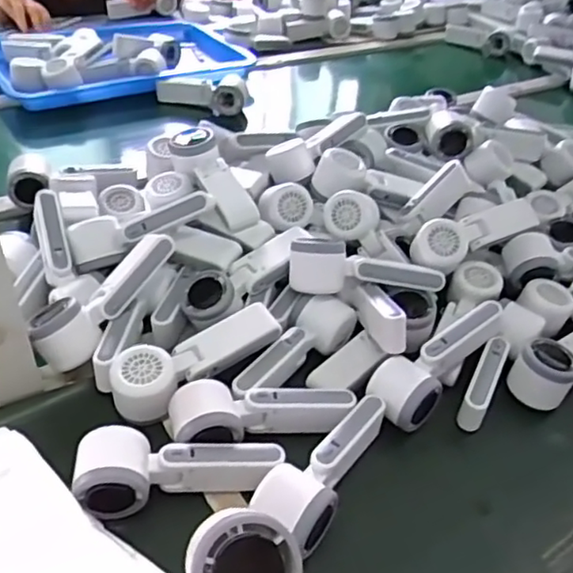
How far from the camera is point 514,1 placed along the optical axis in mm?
1544

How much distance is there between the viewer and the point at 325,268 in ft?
2.190

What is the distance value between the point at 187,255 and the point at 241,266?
7.4cm

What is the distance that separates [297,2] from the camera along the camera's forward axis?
4.863 feet

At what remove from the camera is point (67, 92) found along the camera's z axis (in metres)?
1.104

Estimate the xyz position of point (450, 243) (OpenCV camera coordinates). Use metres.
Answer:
(0.184, -0.048, 0.699)

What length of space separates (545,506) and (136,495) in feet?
1.214

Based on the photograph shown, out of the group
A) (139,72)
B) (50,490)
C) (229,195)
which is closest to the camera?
(50,490)

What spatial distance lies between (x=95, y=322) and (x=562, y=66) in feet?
3.800

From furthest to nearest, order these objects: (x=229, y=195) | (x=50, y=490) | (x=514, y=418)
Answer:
(x=229, y=195) > (x=514, y=418) > (x=50, y=490)

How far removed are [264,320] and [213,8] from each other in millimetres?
1104

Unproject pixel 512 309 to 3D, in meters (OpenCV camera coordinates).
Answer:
(0.244, 0.024, 0.670)

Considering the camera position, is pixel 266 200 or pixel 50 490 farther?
pixel 266 200

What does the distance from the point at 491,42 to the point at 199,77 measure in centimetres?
74.7

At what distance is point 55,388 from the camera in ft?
2.031

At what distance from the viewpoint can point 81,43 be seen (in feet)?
3.946

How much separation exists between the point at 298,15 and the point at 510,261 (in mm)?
953

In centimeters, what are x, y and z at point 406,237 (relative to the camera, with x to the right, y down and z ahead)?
(14.7, -6.0, 76.3)

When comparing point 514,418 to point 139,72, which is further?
point 139,72

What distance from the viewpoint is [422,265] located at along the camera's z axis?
0.707m

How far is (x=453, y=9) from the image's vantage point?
1.558m

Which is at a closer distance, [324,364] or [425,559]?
[425,559]

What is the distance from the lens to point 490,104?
3.336 feet
